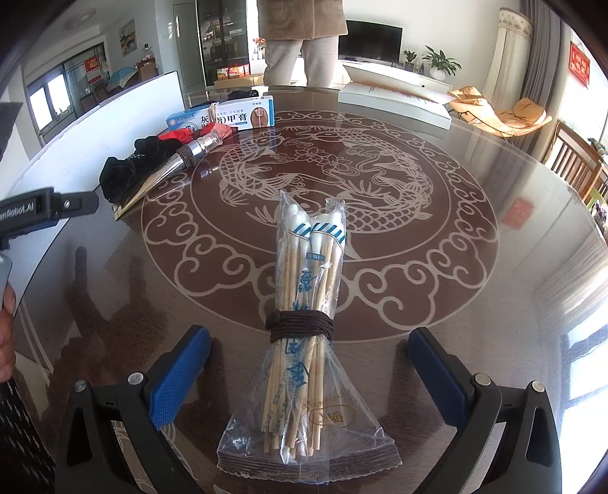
**Question:** Work out which of the surface at (282, 350) and the surface at (235, 330) is closer to the camera.
**Answer:** the surface at (282, 350)

**Question:** Tell me if the surface at (233, 376) is nearer to the camera than 4.1 centimetres.
**Answer:** no

**Question:** Tell me the distance between the surface at (376, 347) and the surface at (460, 345). [cm] No need to be exact. Don't use digits.
**Answer:** five centimetres

**Question:** Measure how far the surface at (482, 296) and the surface at (282, 350) are from each other. [cm] No need to be exact. Don't use digits.
**Answer:** thirteen centimetres

**Question:** Let me know the depth of the surface at (460, 345). [cm] No need to be exact. Don't use digits.
**Answer:** eleven centimetres

**Question:** If I'm looking through this camera, how far away is the surface at (323, 110), in cm? No need to be exact. Don't use digits.
**Answer:** thirty-one centimetres

**Question:** What's the camera's distance to the surface at (482, 296), in cm? No need to be exact. Don't use digits.
**Answer:** twelve centimetres

